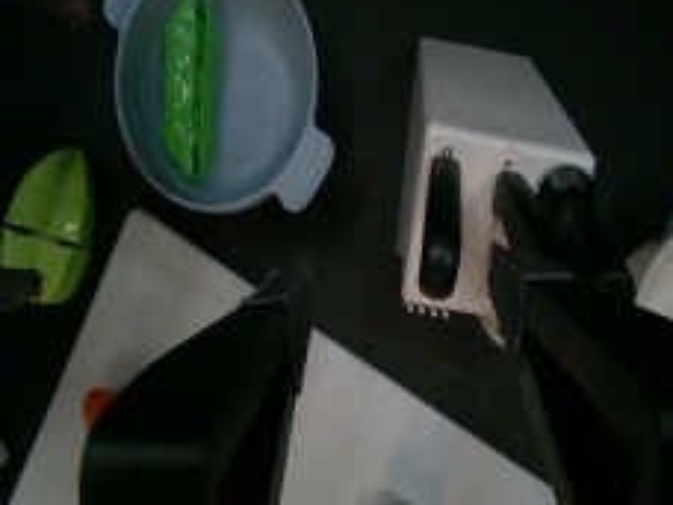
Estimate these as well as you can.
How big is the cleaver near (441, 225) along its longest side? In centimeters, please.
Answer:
5.4 centimeters
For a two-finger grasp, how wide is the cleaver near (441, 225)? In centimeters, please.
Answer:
1.1 centimeters
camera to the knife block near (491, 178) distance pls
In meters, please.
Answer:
0.195 meters
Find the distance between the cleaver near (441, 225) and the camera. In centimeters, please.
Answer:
15.4 centimeters
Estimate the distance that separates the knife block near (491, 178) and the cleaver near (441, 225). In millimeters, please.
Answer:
51 millimeters
